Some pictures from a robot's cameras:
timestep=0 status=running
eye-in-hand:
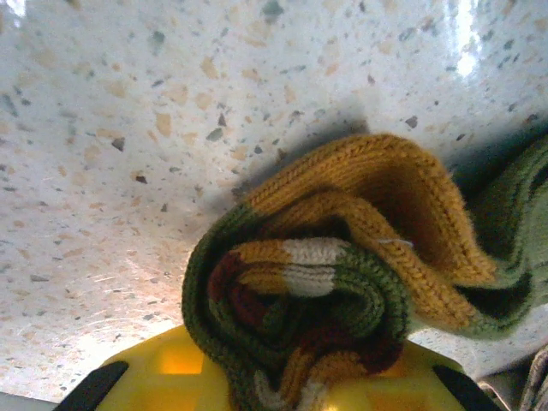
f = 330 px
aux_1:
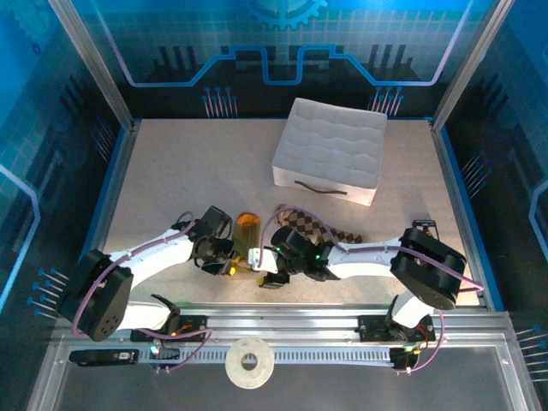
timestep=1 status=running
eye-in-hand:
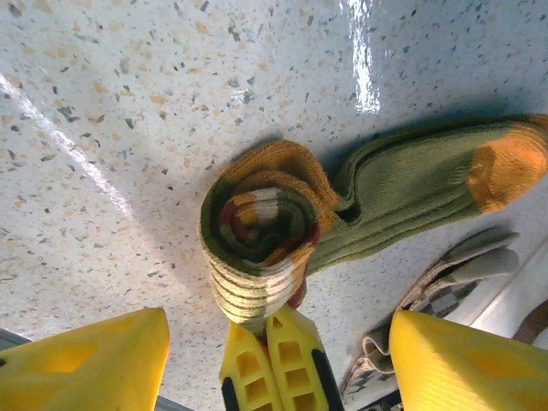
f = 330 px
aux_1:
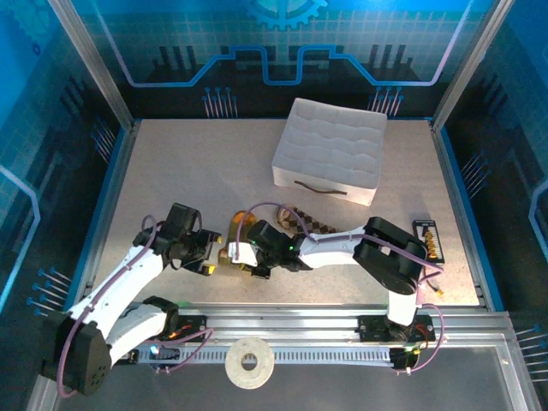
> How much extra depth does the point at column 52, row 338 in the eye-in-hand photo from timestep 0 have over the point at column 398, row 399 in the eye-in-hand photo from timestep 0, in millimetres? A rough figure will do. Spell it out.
forty-five millimetres
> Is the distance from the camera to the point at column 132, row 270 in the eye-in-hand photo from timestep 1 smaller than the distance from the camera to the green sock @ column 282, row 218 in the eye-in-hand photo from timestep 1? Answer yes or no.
no
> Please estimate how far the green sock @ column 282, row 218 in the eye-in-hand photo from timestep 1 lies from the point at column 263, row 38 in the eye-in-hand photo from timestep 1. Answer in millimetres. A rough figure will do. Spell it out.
sixty-three millimetres
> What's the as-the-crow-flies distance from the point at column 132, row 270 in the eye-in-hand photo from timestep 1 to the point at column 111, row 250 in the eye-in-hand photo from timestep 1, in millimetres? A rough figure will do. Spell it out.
eighteen millimetres
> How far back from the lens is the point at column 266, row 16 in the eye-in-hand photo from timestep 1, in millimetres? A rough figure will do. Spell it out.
one hundred three millimetres
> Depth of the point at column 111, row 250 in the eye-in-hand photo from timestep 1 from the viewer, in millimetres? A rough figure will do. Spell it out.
one hundred forty-three millimetres
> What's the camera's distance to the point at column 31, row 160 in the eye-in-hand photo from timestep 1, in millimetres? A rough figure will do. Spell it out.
one hundred six millimetres
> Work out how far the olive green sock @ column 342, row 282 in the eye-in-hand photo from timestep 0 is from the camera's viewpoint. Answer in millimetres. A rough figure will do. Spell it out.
fifty-nine millimetres
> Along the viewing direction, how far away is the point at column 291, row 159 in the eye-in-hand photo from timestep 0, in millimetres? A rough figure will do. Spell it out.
sixty-seven millimetres
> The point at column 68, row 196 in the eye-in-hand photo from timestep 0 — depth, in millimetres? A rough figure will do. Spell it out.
sixty-four millimetres
